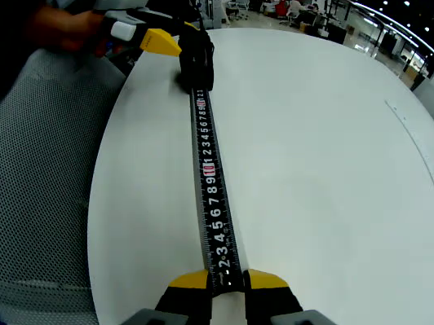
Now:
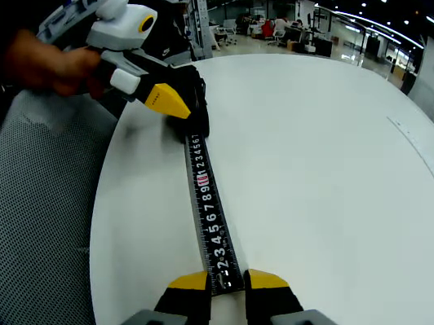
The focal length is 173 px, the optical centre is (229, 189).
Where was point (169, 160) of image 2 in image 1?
[174, 112]
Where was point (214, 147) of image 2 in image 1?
[218, 103]
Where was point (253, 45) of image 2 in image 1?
[264, 22]
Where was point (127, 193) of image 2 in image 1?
[132, 140]
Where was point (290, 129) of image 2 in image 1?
[291, 96]
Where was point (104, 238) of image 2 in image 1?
[106, 181]
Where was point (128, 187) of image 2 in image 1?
[133, 135]
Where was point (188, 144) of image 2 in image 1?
[194, 98]
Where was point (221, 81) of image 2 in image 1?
[229, 50]
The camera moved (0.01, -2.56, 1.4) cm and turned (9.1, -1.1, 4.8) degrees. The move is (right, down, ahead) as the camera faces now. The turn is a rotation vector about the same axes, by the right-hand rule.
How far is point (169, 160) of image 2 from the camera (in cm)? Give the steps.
Match in image 1: (174, 112)
Lens distortion: too large to triangulate
Estimated depth ≈ 19.7 cm
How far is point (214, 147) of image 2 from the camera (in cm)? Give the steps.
Match in image 1: (218, 103)
Lens distortion: too large to triangulate
Estimated depth ≈ 20.2 cm
